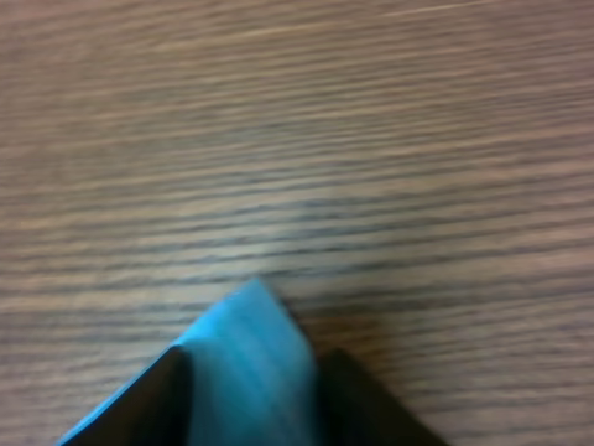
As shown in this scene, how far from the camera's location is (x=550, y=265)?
4.35 inches

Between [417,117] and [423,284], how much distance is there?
0.158ft

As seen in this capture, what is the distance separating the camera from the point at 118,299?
103 mm

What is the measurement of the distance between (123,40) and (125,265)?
2.91 inches

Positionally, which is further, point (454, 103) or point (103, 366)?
point (454, 103)

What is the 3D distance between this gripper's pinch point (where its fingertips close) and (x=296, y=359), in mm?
10

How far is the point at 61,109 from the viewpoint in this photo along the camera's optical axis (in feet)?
0.385

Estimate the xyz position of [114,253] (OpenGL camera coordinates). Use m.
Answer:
(-0.051, -0.008, -0.106)

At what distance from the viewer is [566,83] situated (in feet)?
0.410

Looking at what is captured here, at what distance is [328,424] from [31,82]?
131 millimetres

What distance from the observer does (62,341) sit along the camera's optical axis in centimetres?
10.0

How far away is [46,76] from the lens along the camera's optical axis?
12.0 centimetres

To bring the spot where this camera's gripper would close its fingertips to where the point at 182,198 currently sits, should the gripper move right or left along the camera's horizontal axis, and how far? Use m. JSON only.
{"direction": "left", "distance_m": 0.022}

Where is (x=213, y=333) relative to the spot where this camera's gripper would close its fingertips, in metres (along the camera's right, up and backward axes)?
(-0.010, 0.008, -0.001)

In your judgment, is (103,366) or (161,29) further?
(161,29)

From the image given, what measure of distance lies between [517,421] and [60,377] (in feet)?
0.372

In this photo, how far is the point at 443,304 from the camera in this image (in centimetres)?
10.7

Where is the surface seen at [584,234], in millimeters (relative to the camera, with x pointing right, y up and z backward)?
(75, -3, -113)

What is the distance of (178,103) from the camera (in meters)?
0.119

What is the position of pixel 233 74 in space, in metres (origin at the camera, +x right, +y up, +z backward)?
(-0.020, 0.046, -0.122)

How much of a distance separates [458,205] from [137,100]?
0.322 ft

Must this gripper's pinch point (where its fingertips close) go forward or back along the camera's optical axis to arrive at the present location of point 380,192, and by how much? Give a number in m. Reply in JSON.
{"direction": "forward", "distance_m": 0.020}

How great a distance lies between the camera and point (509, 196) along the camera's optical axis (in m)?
0.115

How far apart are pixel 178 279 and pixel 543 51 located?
0.415 feet
